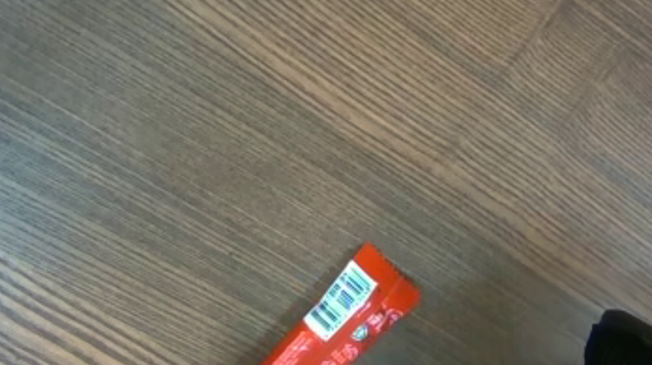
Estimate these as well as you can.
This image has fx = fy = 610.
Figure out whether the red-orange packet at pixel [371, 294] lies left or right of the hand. right
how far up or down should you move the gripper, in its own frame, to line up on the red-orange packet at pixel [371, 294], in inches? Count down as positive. 4.1
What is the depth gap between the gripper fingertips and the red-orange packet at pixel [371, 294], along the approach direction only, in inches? 5.1
